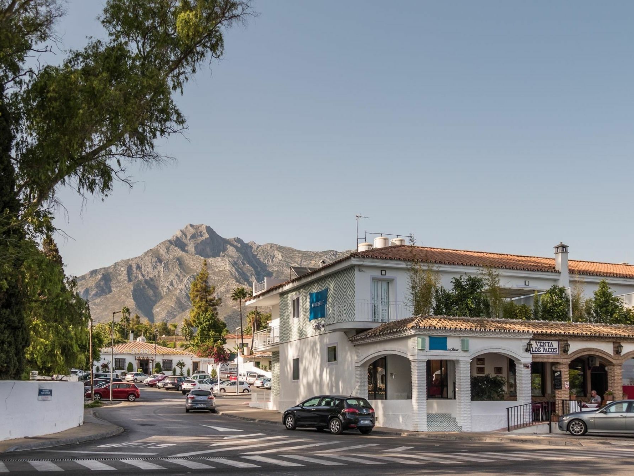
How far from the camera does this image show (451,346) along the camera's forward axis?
28.7 meters

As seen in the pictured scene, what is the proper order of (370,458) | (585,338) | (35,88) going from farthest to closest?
(585,338)
(35,88)
(370,458)

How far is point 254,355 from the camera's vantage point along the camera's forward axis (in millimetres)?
55511

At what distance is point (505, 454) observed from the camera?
735 inches

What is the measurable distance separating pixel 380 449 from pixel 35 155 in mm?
14262

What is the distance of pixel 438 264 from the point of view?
1391 inches

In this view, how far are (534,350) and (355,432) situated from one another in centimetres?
879

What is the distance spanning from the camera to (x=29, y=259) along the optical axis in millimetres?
18052

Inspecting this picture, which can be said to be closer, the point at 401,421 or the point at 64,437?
the point at 64,437

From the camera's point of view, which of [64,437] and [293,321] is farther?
[293,321]

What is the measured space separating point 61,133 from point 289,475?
13.8 meters

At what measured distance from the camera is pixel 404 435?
87.3 ft

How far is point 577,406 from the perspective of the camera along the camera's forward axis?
3005 cm

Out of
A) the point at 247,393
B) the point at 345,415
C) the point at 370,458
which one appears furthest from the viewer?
the point at 247,393

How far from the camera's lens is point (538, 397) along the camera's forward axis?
32194 mm

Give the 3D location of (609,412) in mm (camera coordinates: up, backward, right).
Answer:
(-6319, -25246, 10605)

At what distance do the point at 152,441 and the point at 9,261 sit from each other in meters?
8.11

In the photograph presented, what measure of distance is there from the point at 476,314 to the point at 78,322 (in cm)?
1867

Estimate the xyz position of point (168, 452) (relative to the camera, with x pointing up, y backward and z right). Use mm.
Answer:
(-5770, -18508, -3987)

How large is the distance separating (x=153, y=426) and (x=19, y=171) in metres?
12.4

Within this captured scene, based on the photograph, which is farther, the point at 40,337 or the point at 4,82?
the point at 40,337

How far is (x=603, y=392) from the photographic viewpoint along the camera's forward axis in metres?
33.1

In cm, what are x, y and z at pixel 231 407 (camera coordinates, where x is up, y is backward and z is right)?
(-1163, -4724, -586)
